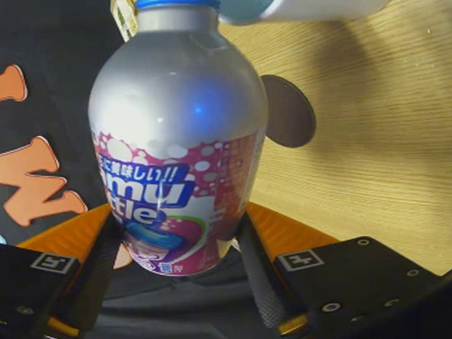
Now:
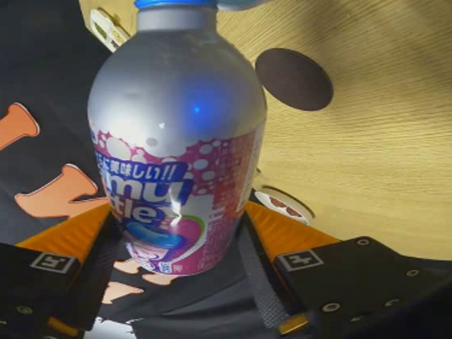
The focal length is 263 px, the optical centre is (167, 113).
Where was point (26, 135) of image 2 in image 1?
[11, 98]
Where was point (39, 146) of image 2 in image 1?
[20, 113]
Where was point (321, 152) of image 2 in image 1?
[285, 188]
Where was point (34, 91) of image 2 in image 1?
[36, 58]
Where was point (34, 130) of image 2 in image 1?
[21, 95]
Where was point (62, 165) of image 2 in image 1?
[34, 136]
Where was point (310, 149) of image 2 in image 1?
[276, 182]
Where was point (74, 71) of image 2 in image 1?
[81, 50]
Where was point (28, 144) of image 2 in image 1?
[10, 107]
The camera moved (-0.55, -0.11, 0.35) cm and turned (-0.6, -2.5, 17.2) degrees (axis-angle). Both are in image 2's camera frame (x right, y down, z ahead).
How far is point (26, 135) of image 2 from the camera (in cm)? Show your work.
In image 1: (11, 98)
Lens distortion: too large to triangulate
Depth ≈ 60.9 cm
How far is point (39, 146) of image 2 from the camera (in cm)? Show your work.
In image 1: (20, 113)
Lens distortion: too large to triangulate
Depth ≈ 62.2 cm
